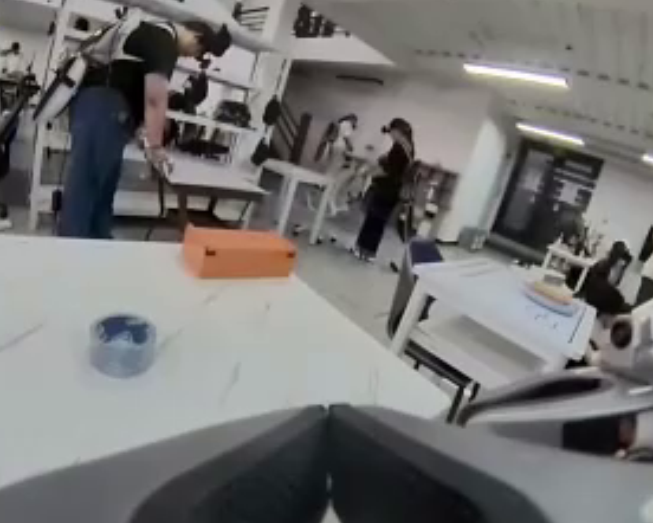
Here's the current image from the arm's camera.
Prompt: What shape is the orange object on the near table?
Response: A rectangular box

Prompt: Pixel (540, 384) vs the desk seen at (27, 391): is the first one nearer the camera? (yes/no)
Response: Yes.

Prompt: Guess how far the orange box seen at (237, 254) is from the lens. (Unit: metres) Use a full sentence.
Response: The distance between the lens and the orange box seen at (237, 254) is 0.79 meters.

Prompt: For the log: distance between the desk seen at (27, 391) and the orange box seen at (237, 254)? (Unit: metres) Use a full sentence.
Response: The real-world distance between the desk seen at (27, 391) and the orange box seen at (237, 254) is approximately 0.51 meters.

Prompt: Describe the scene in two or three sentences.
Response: This is a bright indoor workspace with white tables, shelving and strip lights on the ceiling. Several people are working around the room, including one on the left wearing a backpack-like harness and something on their head. Dark gripper jaws reach in from the bottom of the view, in front of a white tabletop with a few items on it.

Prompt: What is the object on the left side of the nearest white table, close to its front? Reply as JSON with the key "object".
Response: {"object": "roll of clear tape"}

